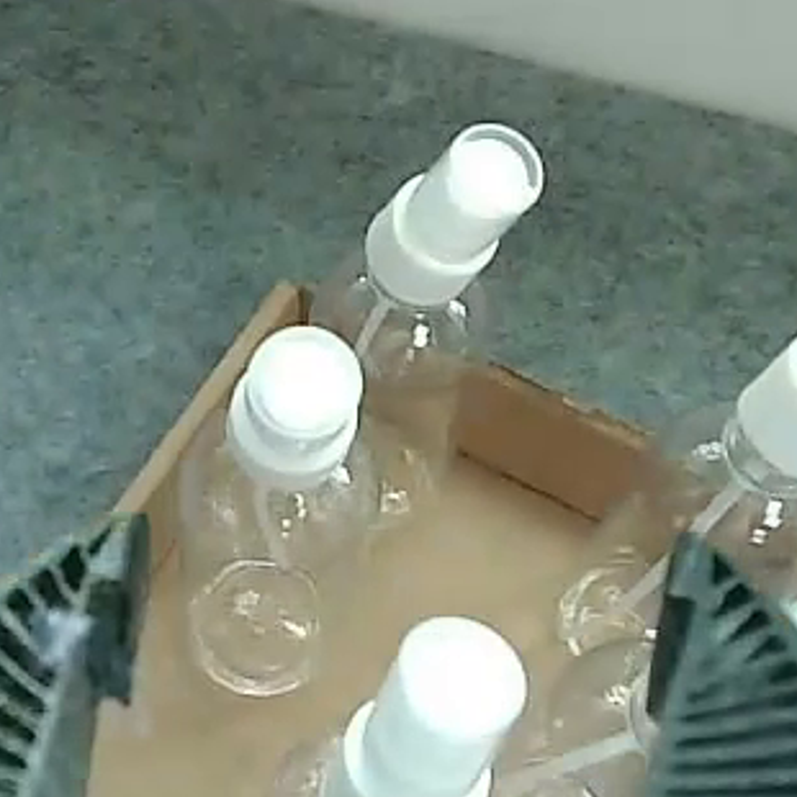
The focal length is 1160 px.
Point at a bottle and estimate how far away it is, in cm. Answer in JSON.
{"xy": [402, 299], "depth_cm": 23.4}
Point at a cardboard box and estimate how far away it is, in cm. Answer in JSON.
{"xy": [186, 762], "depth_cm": 28.0}
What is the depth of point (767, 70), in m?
0.401
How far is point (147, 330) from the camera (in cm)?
35.1
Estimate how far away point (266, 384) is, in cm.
17.4
